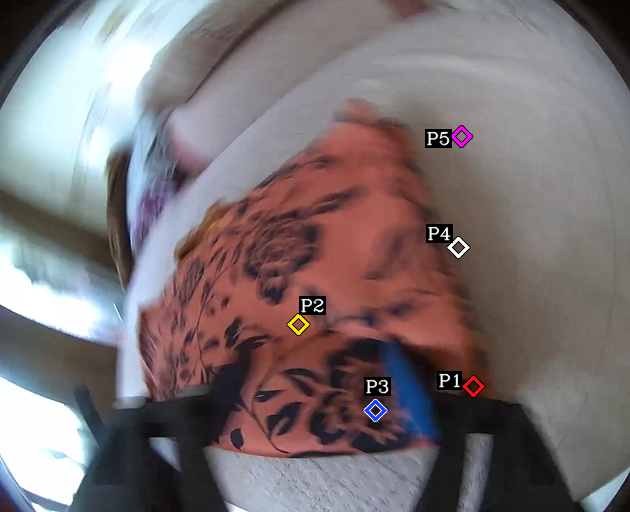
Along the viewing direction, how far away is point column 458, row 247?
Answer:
About 132 mm.
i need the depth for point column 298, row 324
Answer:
About 139 mm.
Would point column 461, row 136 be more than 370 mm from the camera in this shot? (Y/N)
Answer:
N.
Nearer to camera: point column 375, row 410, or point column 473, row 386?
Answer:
Point column 473, row 386.
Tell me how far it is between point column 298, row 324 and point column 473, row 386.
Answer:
About 99 mm.
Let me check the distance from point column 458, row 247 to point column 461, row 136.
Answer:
About 101 mm.
